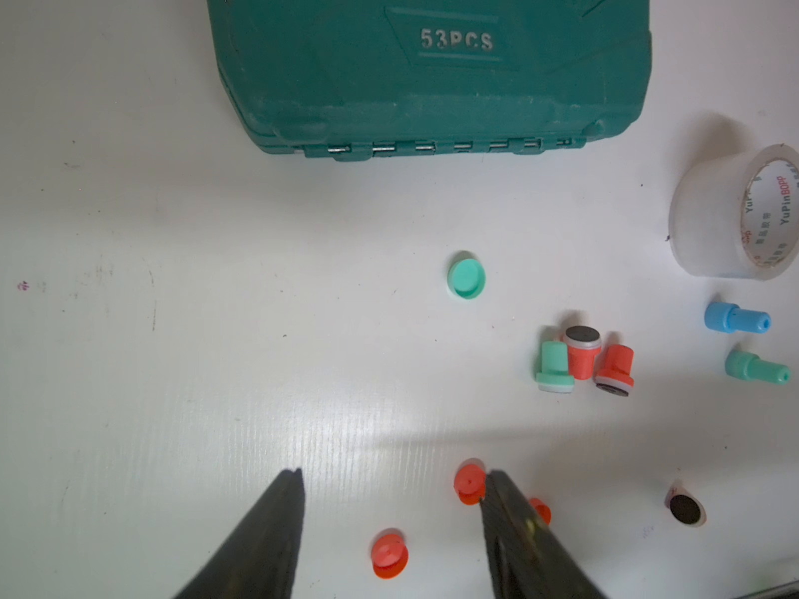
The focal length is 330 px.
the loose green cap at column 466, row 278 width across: 1 inch.
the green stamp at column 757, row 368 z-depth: 12 inches.
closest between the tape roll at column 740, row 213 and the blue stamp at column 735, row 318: The tape roll.
